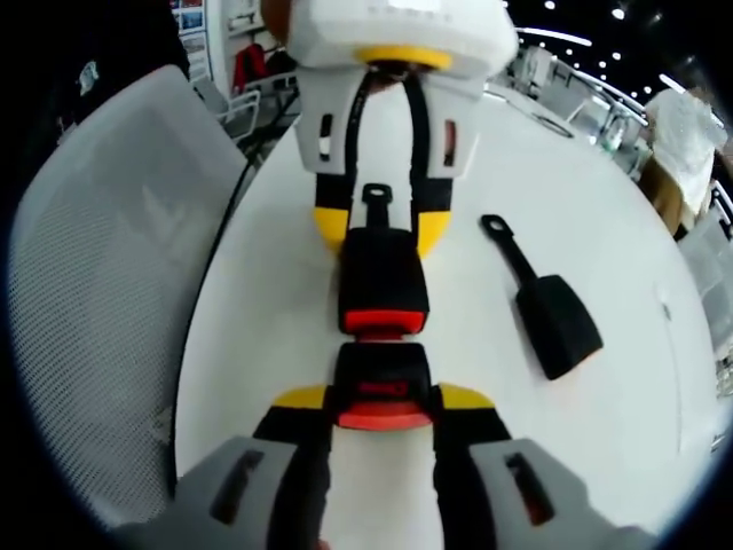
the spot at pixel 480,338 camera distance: 0.148m
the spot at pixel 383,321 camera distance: 0.130m
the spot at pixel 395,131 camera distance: 0.316m
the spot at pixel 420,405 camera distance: 0.103m
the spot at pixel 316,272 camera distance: 0.171m
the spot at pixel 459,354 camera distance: 0.141m
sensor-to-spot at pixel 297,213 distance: 0.204m
